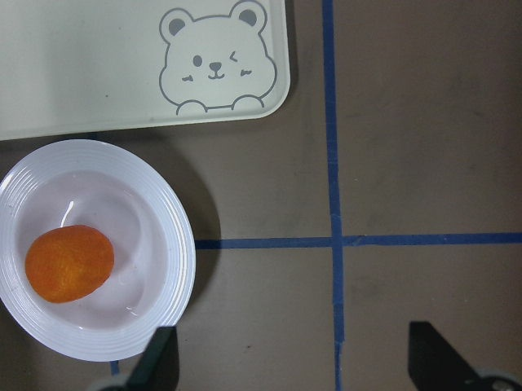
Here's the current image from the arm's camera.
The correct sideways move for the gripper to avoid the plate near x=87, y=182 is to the right.
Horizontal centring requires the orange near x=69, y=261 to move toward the right.
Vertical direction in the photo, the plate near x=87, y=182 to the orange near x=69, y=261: down.
